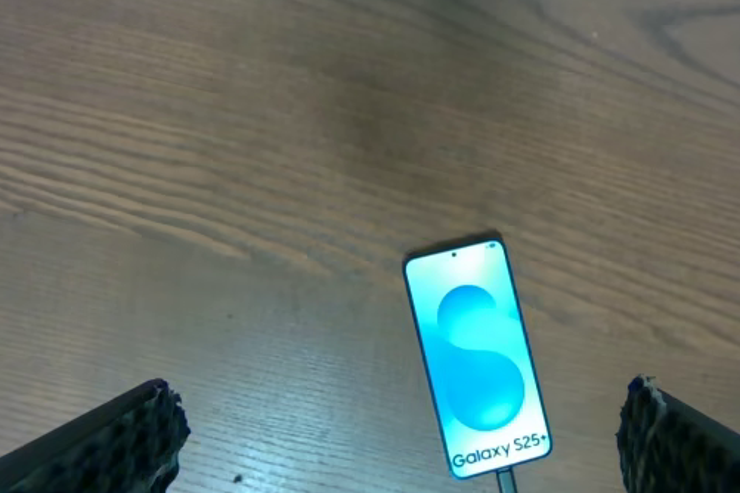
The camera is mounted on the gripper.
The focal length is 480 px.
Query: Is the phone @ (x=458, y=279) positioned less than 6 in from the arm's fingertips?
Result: No.
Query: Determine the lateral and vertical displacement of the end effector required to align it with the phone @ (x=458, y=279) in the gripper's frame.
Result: Right 1.5 in; down 3.8 in.
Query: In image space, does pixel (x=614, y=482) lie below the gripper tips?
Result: Yes.
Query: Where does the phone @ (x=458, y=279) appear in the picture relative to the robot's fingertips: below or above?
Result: Above.
